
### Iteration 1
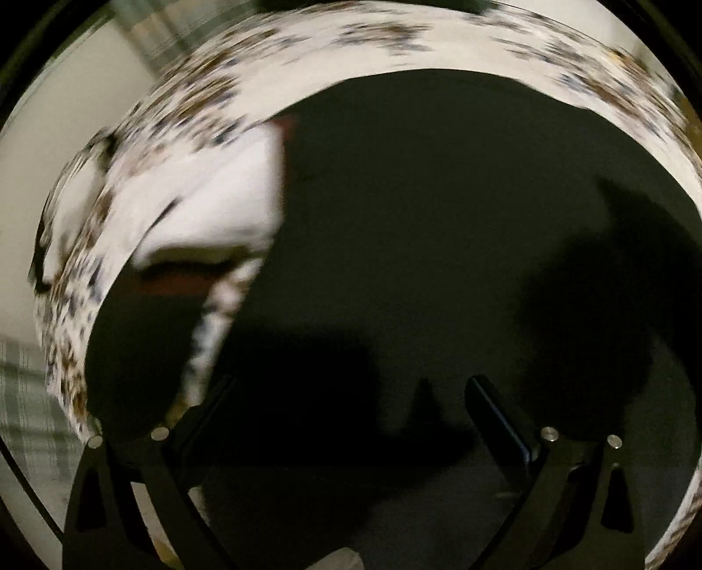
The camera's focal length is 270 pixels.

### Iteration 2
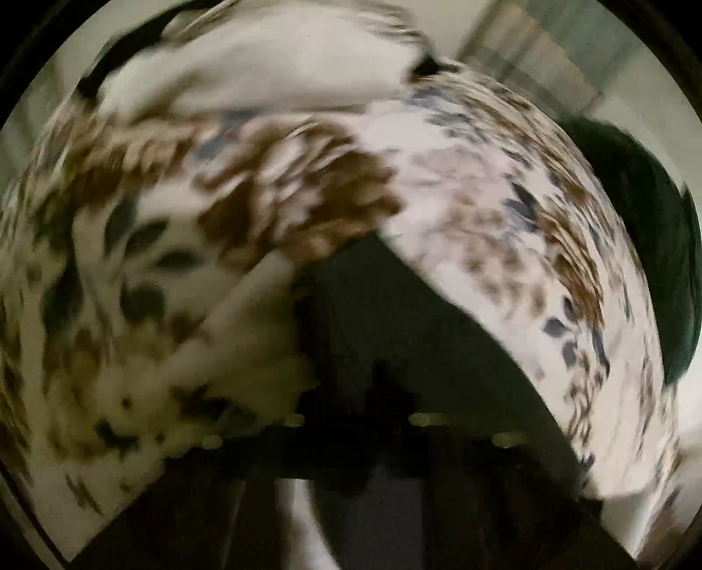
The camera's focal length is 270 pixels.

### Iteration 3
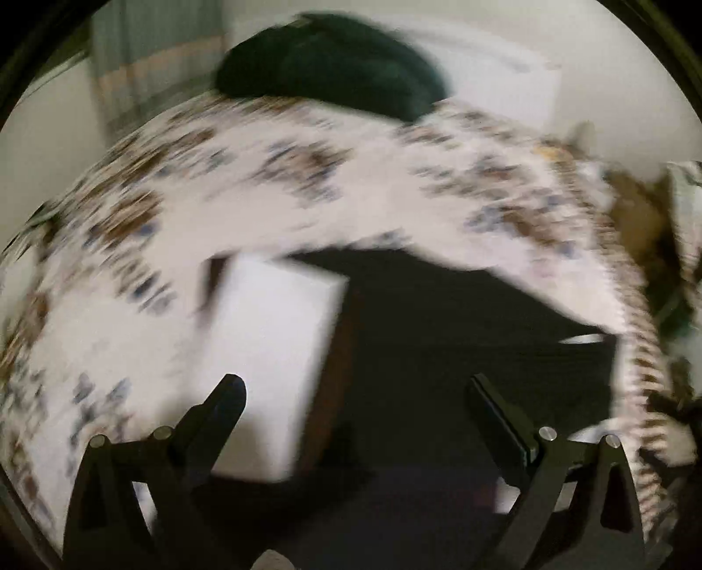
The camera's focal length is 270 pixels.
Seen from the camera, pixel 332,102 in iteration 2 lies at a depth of fourteen centimetres.
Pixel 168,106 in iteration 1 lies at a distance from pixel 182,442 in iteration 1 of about fifty-nine centimetres.
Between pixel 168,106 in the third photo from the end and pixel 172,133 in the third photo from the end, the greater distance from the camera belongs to pixel 168,106 in the third photo from the end.
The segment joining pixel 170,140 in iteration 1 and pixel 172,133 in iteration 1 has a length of two centimetres.
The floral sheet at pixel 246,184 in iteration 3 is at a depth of thirty-seven centimetres.
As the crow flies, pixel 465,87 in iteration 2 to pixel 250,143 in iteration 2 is thirty-two centimetres.
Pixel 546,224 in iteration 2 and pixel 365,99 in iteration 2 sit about nineteen centimetres from each other.
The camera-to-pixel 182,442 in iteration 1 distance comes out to six centimetres.
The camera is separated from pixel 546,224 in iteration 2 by nineteen centimetres.
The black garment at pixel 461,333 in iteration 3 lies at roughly twenty-four centimetres from the camera.
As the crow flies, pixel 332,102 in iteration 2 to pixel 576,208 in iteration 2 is thirty-two centimetres.
